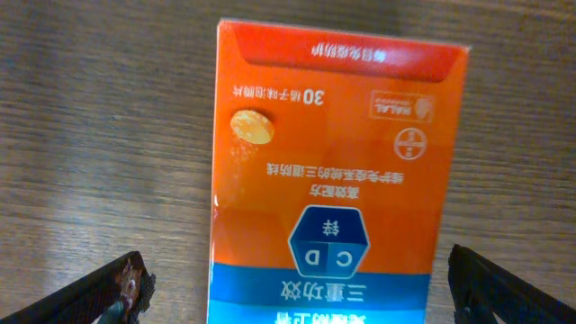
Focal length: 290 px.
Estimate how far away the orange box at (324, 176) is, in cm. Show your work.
Actual span ≈ 6.5 cm
Edge pixels: (212, 171), (447, 183)
Apparent span = √((447 − 212)² + (183 − 171)²) = 235 px
Distance = focal length × actual span ÷ apparent span = 290 × 6.5 ÷ 235 = 8.0 cm
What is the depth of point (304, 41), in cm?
7.3
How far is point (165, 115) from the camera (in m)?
0.111
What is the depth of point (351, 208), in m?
0.081
